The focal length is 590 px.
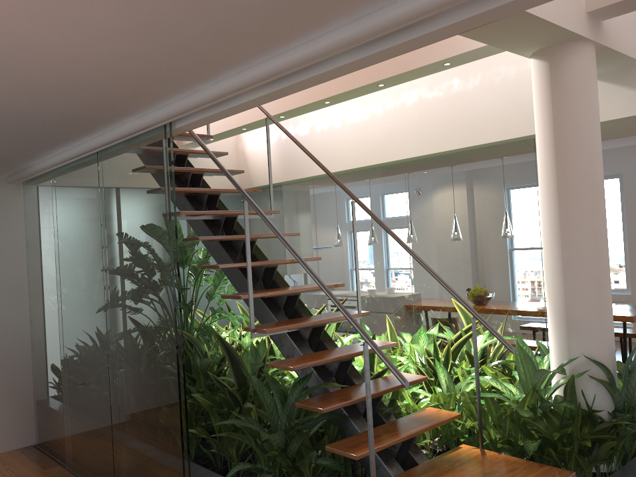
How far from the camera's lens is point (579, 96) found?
3.06 meters

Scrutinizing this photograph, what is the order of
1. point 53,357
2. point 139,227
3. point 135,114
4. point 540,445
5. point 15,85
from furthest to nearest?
point 53,357 → point 139,227 → point 135,114 → point 540,445 → point 15,85

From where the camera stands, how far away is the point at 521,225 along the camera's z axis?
4314 mm

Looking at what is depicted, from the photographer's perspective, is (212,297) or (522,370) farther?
(212,297)

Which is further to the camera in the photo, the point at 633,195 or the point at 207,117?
the point at 633,195

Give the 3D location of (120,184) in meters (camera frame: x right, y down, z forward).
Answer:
(-1.21, -0.33, 3.60)

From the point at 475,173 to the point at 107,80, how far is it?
2972mm

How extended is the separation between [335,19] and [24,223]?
165 inches

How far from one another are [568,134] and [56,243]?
3.62 m

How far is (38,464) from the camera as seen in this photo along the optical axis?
4646 millimetres

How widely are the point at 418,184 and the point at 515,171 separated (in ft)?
2.95

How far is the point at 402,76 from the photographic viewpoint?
4006mm

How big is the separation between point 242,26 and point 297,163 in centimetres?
396

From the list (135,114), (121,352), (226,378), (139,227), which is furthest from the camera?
(226,378)

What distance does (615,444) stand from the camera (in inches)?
108

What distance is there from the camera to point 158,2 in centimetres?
176

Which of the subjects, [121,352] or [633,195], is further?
[633,195]

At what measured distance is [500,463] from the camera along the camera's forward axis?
2749mm

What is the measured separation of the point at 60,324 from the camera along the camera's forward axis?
4.48 metres

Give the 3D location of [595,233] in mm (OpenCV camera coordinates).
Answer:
(1440, -28, 3057)

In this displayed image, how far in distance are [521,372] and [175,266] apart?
6.36 feet

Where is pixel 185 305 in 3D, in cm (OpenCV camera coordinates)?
(-104, 52, 464)

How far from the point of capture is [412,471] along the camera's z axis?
8.91 ft
